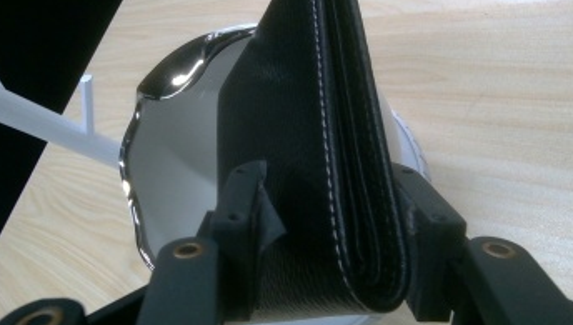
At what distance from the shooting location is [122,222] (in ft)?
1.115

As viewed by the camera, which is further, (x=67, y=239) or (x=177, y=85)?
(x=67, y=239)

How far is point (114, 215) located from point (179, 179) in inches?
7.11

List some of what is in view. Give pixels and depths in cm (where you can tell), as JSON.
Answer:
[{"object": "white bowl", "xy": [175, 147], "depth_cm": 20.2}, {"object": "folded black leather wallet", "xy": [318, 132]}]

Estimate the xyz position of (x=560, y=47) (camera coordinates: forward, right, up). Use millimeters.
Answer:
(193, 148, 62)

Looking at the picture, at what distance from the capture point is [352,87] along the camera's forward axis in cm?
8.1

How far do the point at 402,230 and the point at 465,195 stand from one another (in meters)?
0.137

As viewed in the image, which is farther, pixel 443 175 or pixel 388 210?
pixel 443 175

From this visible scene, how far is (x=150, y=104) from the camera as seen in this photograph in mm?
177

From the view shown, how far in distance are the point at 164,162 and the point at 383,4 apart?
0.196 meters

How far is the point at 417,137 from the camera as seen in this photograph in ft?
0.715

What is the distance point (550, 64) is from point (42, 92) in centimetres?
72.1

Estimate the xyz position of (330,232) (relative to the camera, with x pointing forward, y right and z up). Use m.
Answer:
(0.076, 0.009, -0.015)

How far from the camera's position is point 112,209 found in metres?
0.356

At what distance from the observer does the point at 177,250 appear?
0.233 feet

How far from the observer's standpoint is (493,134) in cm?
19.6

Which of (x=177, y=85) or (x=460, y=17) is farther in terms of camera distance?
(x=460, y=17)

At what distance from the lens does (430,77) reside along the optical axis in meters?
0.227
